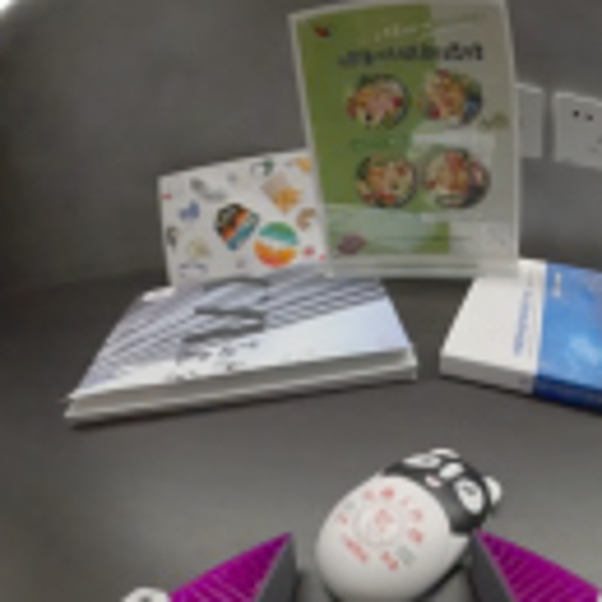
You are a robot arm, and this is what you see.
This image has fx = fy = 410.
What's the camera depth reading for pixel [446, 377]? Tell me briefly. 29.2 cm, roughly.
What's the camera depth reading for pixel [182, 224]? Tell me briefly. 50.9 cm, roughly.
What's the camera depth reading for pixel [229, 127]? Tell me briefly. 49.5 cm, roughly.
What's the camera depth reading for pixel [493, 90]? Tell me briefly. 31.9 cm, roughly.
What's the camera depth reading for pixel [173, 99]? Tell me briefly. 49.5 cm, roughly.
